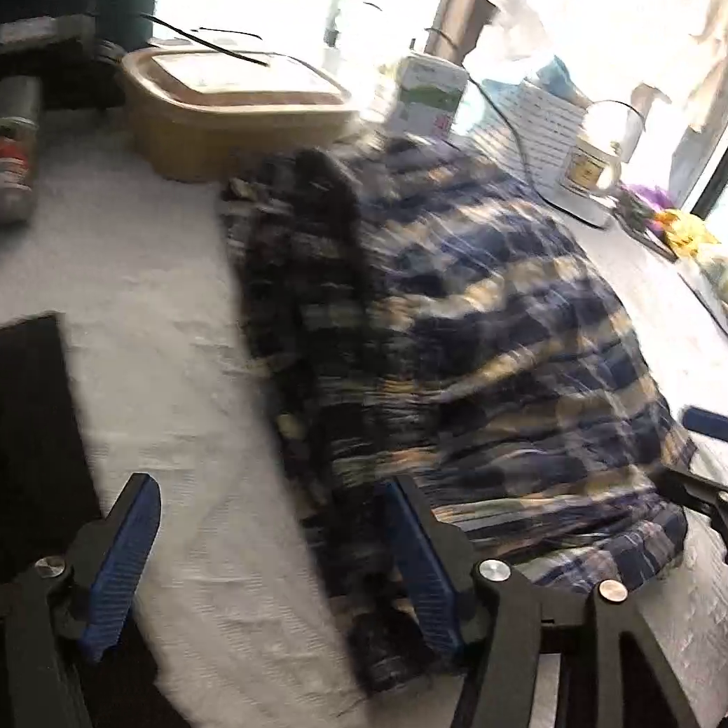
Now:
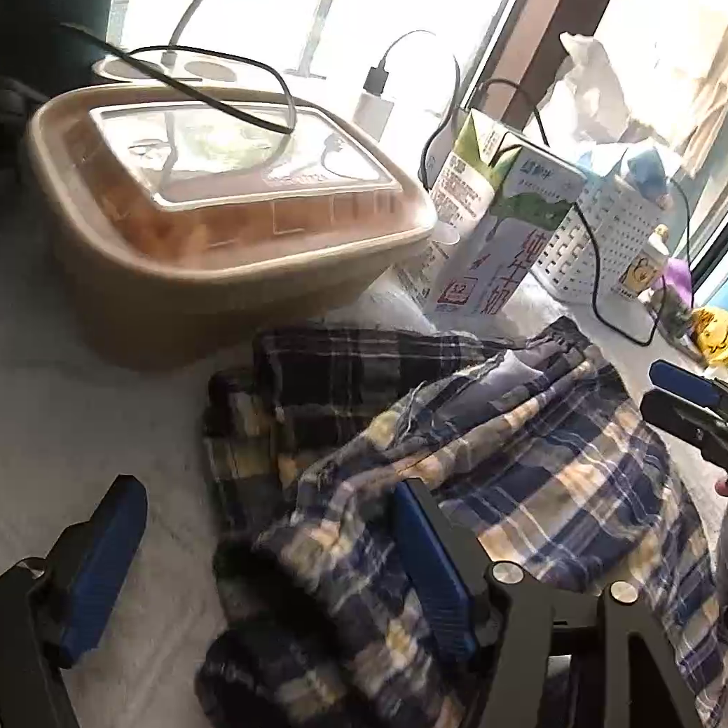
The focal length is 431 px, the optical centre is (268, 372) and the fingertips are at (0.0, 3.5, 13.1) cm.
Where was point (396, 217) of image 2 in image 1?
[335, 103]
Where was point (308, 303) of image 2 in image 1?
[278, 137]
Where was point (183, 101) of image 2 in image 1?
[208, 53]
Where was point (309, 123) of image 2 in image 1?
[286, 63]
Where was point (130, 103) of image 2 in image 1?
[178, 54]
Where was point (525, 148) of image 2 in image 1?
[413, 57]
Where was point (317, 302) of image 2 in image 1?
[282, 137]
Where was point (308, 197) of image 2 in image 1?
[281, 91]
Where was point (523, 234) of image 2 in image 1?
[432, 115]
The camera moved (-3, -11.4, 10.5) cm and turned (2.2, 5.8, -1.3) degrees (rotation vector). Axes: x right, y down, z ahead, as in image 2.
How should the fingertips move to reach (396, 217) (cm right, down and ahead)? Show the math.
In image 1: (335, 103)
Lens distortion: noticeable, but triangulation still works here
Without the rotation = (335, 103) rotated by (-2.2, -5.8, 1.3) degrees = (296, 129)
Shift in x = 296 - 396 = -100 px
Pixels from centre = 296 - 268 = 28 px
Depth = (focal length × move right - pixels from centre × move ahead) / shift = (431 × (-3) - 28 × 10.5) / (-100) = (-1293 - 294) / (-100) = -1587 / (-100) = 15.9 cm
Right of the camera ≈ 5.1 cm
Down from the camera ≈ -6.2 cm
Offset = (right, down, depth) - fingertips = (5.1, -6.2, 15.9) - (0.0, 3.5, 13.1) = (5.1, -9.7, 2.8) cm
Is that point where the fingertips would close? no
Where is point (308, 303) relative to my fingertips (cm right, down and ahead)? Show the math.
In image 1: (278, 137)
Lens distortion: too large to triangulate
Depth by eye ≈ 15.9 cm
Right of the camera = (x - centre x) × depth / focal length = (308 - 268) × 15.9 / 431 = 1.5 cm
Down from the camera = (y - centre y) × depth / focal length = (303 - 372) × 15.9 / 431 = -2.5 cm
Offset = (right, down, depth) - fingertips = (1.5, -2.5, 15.9) - (0.0, 3.5, 13.1) = (1.5, -6.0, 2.8) cm
Is that point where the fingertips would close? no
